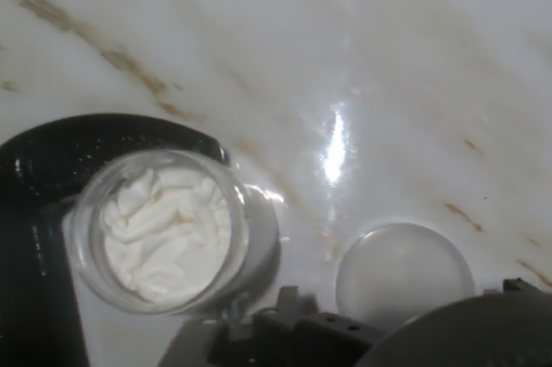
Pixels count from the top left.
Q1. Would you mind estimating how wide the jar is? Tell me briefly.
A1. The estimated width of the jar is 7 centimeters.

